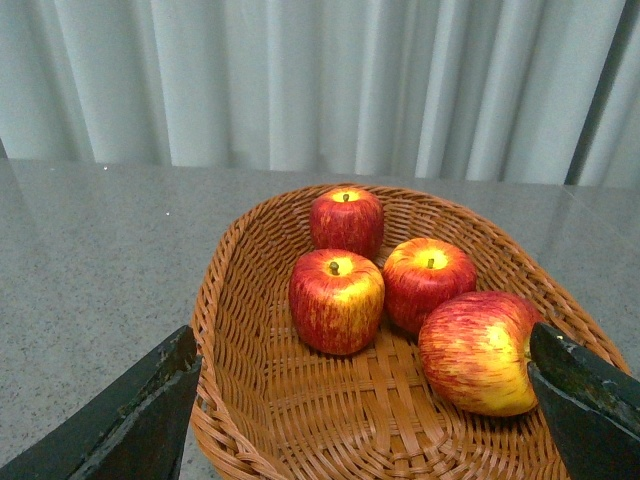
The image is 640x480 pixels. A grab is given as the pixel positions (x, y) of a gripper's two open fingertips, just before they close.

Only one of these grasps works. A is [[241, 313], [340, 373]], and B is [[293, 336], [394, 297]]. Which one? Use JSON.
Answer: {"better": "B", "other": "misses"}

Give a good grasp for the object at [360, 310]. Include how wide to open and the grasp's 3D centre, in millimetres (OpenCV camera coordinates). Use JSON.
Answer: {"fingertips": [[276, 302], [396, 305]], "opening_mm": 87, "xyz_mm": [12, 42, 291]}

